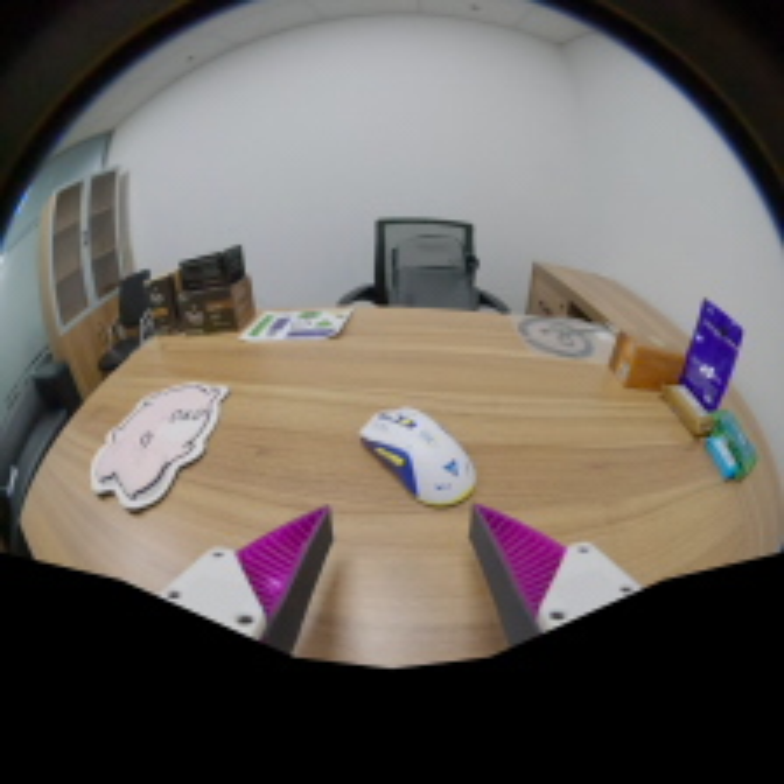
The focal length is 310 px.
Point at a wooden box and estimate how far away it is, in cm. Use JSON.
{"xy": [649, 358], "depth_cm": 35.5}
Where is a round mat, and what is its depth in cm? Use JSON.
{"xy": [565, 337], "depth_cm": 52.2}
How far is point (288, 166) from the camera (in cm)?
128.2
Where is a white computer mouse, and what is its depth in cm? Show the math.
Position in the image: (418, 453)
Endpoints: (398, 478), (445, 431)
Span in the image = sqrt((445 - 398)**2 + (478 - 431)**2) = 66 px
True span ~ 5.9 cm
Depth = focal length * true span / span in the image = 310 * 5.9 / 66 = 27.7 cm
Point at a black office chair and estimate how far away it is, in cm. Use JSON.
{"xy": [428, 260], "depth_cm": 110.7}
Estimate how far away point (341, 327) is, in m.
0.533
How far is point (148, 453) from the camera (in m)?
0.269
